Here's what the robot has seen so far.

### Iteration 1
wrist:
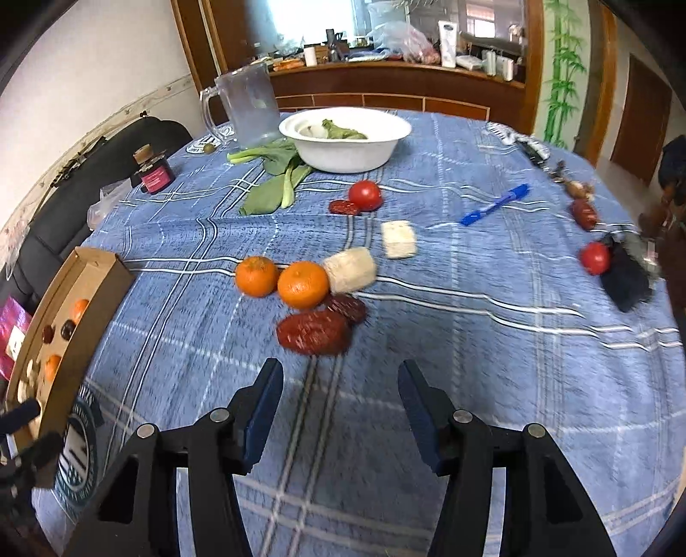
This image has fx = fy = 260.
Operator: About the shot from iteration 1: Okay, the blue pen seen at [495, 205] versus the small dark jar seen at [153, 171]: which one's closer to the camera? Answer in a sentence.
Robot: Between the small dark jar seen at [153, 171] and the blue pen seen at [495, 205], the nearer to the camera turns out to be the blue pen.

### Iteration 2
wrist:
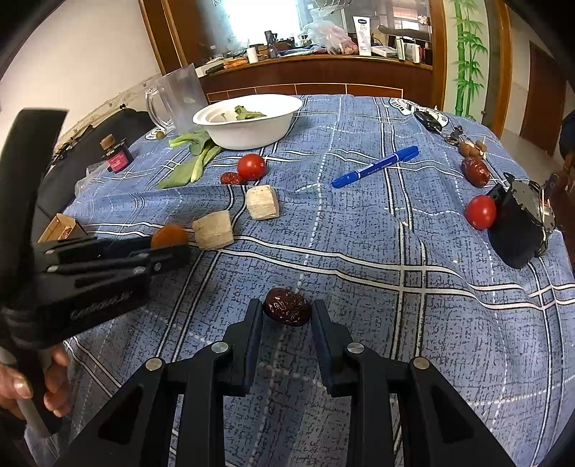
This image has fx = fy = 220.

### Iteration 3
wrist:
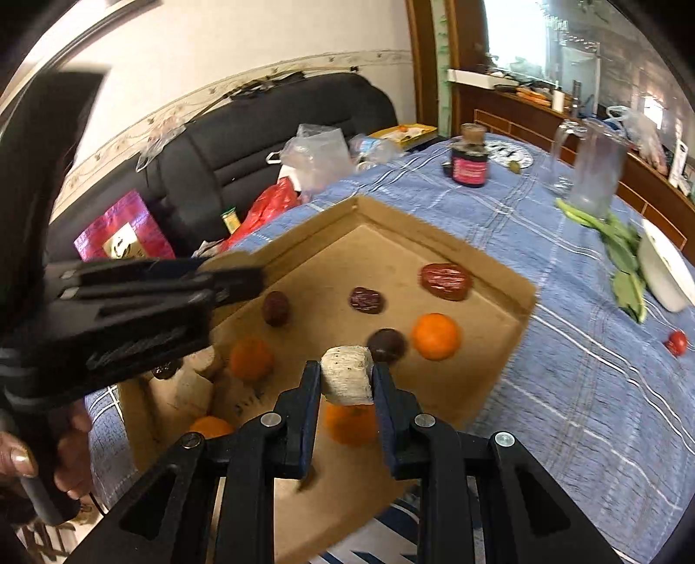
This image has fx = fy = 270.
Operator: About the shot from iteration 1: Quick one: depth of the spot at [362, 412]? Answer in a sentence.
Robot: Seen from the camera, the spot at [362, 412] lies at a depth of 13.9 cm.
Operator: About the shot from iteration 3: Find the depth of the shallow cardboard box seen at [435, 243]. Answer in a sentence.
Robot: Measured from the camera, the shallow cardboard box seen at [435, 243] is 22.4 cm away.
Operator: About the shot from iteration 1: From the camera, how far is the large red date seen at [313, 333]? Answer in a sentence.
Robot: The distance from the camera to the large red date seen at [313, 333] is 14.9 cm.
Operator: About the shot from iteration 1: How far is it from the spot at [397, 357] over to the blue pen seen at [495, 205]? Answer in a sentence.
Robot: From the spot at [397, 357] to the blue pen seen at [495, 205] it is 19.0 cm.
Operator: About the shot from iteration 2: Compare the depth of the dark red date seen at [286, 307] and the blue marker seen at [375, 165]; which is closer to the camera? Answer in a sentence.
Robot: Measured from the camera, the closer of the dark red date seen at [286, 307] and the blue marker seen at [375, 165] is the dark red date.
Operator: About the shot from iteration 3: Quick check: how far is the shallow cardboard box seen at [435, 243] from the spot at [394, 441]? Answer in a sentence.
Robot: distance from the shallow cardboard box seen at [435, 243] to the spot at [394, 441] is roughly 19.4 cm
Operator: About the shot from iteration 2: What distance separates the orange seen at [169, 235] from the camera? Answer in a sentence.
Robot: The z-distance from the camera to the orange seen at [169, 235] is 15.9 cm.
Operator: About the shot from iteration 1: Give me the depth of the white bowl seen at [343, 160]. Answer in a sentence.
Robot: The white bowl seen at [343, 160] is at a depth of 25.3 cm.
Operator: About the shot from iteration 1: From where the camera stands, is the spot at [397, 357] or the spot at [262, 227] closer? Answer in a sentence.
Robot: Between the spot at [397, 357] and the spot at [262, 227], the one that comes first in depth is the spot at [397, 357].
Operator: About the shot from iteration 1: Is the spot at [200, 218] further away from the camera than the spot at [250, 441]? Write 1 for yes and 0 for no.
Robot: 1
